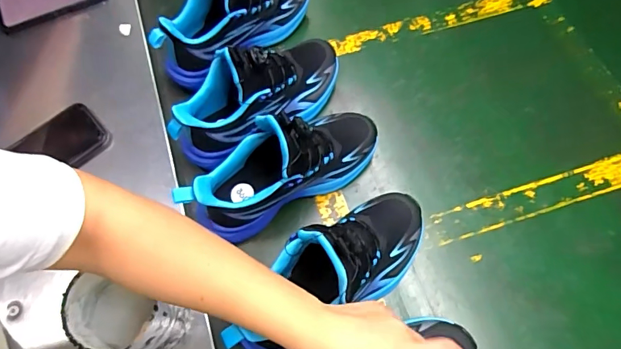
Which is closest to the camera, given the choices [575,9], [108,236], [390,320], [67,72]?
[108,236]

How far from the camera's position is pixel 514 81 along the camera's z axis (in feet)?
2.017

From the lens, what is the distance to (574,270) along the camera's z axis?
0.519 meters

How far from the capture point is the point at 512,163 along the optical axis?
0.570 meters

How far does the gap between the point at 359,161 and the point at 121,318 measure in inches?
12.13

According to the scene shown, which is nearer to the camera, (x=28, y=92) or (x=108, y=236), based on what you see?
(x=108, y=236)

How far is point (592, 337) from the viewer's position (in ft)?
1.619

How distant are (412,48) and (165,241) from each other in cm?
48.0

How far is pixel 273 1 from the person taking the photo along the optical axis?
1.950 feet

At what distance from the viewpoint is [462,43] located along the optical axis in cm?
65.0

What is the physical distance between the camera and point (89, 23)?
2.068 ft

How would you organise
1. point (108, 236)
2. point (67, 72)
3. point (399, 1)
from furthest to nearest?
1. point (399, 1)
2. point (67, 72)
3. point (108, 236)

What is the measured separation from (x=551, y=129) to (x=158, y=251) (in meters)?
0.524

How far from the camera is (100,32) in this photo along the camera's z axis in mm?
630

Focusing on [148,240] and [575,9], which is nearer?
[148,240]

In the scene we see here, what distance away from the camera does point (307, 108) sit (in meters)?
0.566

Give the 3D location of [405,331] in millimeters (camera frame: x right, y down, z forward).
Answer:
(71, 119, 340)

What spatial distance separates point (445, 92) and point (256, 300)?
0.417 metres

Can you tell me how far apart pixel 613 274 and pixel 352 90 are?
1.243 ft

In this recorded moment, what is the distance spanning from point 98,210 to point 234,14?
34.1 cm

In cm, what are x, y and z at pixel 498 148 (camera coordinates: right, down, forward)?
(24.3, -3.4, 57.8)

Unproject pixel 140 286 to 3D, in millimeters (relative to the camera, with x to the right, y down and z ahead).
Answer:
(-122, 80, 308)

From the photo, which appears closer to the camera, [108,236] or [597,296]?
[108,236]
